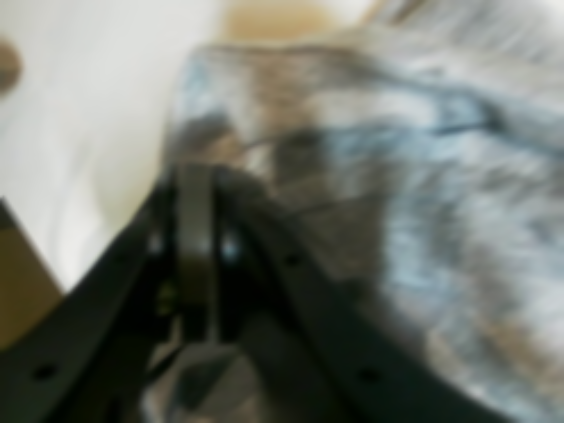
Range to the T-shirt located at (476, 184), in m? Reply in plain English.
The z-distance from the camera to the T-shirt located at (476, 184) is 0.125 meters.
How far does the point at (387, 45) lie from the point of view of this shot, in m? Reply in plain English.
The point at (387, 45) lies at roughly 0.124 meters from the camera.
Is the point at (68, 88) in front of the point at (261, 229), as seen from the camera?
No.
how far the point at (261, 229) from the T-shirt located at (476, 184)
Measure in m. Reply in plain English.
Going straight from the point at (261, 229) to the T-shirt located at (476, 184) covers 0.067 meters.
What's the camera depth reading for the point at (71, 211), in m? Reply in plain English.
As far as I can tell, the point at (71, 211) is 0.229 meters from the camera.
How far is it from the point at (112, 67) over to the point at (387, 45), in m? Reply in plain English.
The point at (387, 45) lies at a distance from the point at (112, 67) of about 0.141 meters.
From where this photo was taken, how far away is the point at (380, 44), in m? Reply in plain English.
Measured from the camera, the point at (380, 44) is 0.125 meters away.
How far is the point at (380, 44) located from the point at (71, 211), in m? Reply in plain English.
Between the point at (380, 44) and the point at (71, 211), the distance is 0.190 meters.
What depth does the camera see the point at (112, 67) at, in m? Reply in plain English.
In this image, the depth of the point at (112, 67) is roughly 0.201 meters.
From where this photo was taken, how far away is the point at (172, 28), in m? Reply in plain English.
The z-distance from the camera to the point at (172, 28) is 0.181 meters.
